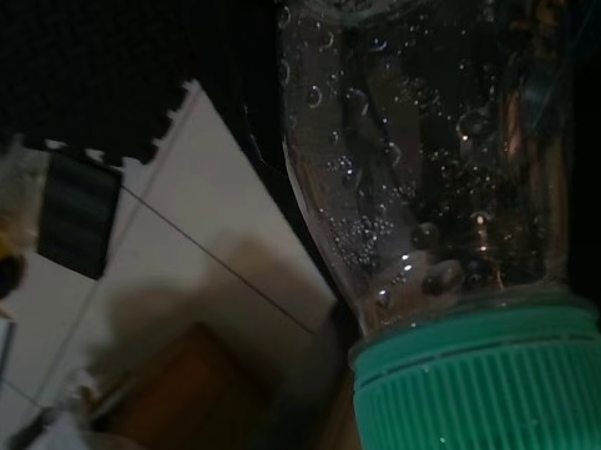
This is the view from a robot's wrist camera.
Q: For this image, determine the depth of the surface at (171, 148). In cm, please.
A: 85.4
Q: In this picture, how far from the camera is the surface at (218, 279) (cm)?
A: 89.4
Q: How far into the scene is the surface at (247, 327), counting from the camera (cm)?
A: 90.2
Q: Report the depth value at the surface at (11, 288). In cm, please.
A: 99.9
